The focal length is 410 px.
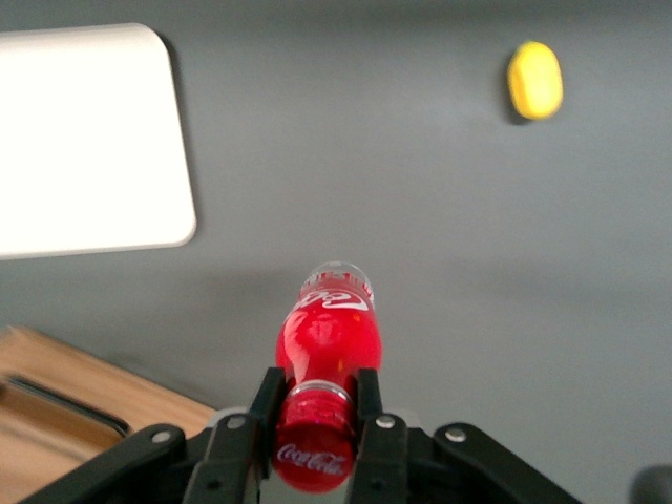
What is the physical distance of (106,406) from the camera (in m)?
0.524

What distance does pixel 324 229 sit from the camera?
54.5 cm

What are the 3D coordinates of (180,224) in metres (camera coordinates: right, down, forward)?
(-0.215, -0.038, 0.539)

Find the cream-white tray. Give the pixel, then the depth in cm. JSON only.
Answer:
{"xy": [89, 137], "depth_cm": 51.4}

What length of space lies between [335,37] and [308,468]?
0.491 meters

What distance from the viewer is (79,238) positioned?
546mm

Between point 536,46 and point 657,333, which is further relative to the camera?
point 657,333

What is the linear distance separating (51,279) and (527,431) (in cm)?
73.6

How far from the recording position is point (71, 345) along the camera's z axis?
587mm

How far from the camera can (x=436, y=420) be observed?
0.616 meters

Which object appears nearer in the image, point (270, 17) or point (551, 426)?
point (270, 17)

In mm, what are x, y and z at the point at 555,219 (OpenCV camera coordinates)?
(289, -44, 541)

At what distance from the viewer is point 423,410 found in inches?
24.05

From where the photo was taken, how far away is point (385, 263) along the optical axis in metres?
0.556

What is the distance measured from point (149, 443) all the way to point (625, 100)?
620mm

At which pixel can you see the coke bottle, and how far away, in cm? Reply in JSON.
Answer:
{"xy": [328, 337], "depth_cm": 16.4}

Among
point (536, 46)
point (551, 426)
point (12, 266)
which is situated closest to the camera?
point (536, 46)

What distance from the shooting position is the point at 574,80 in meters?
0.498

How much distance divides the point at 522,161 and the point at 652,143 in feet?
0.550
